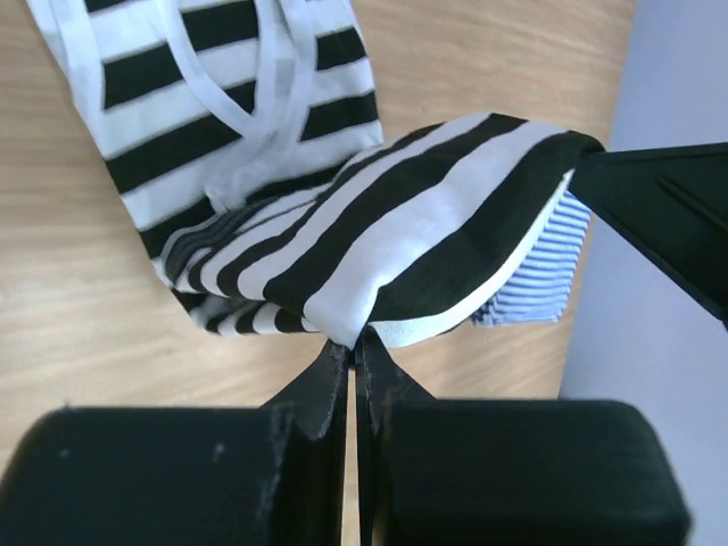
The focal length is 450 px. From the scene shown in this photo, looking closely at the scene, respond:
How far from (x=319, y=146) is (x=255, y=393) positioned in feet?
0.567

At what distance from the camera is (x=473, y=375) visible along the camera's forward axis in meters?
0.489

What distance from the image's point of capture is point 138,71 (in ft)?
0.696

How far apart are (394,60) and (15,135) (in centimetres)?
22.7

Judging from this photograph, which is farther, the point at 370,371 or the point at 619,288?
the point at 619,288

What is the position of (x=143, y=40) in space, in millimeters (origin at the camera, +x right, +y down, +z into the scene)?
(-105, -112, 210)

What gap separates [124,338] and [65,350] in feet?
0.092

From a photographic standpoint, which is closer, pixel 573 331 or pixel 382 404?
pixel 382 404

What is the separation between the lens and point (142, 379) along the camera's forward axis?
0.258 m

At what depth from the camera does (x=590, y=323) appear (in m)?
0.652

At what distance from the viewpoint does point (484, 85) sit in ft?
1.228

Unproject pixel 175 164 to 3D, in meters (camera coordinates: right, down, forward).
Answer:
(-0.099, -0.058, 0.233)

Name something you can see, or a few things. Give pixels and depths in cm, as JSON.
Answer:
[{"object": "cloth", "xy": [342, 239], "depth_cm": 14.6}]

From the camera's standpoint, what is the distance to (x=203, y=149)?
0.785ft

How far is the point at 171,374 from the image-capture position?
10.58 inches

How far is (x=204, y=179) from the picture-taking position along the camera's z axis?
243 millimetres

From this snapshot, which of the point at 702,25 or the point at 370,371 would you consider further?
the point at 702,25

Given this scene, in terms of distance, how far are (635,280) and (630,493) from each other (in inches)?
25.99
